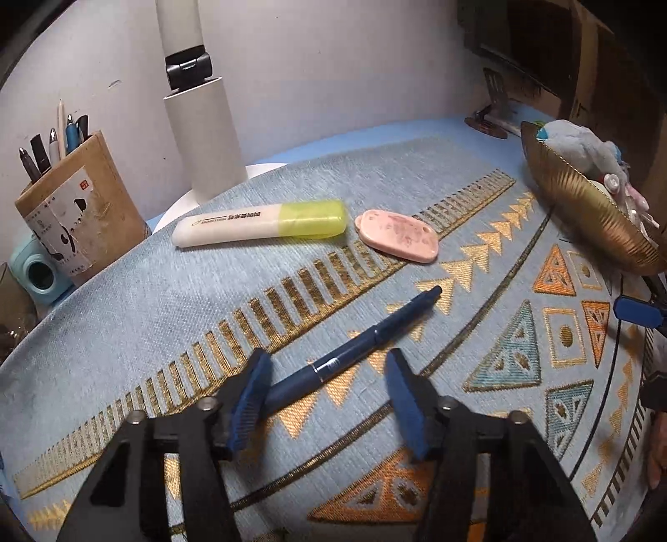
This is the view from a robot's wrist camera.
[request] Of the two, point (x=155, y=141) and point (x=151, y=206), which one is farther back? Reply in plain English.
[reply] Point (x=151, y=206) is deeper.
[request] Roughly how far is point (x=273, y=287) from point (x=151, y=206) in the actual scene, in centimetres? Reply in plain English.
[reply] Estimated: 18.2 centimetres.
[request] Estimate the distance from the camera to point (x=273, y=287). [centimetres] Reply in plain English.
[reply] That's 13.4 centimetres.
[request] Need depth of point (x=117, y=337) from the camera. [centimetres] Reply in plain English.
[reply] About 12.7 centimetres from the camera.
[request] Could you estimate how far point (x=159, y=206) is from the camera, in centimetres? Reply in plain English.
[reply] I'd say 21.0 centimetres.
[request] Is point (x=146, y=377) in excess of 6 centimetres from the lens? Write 1 for yes and 0 for no.
[reply] 1
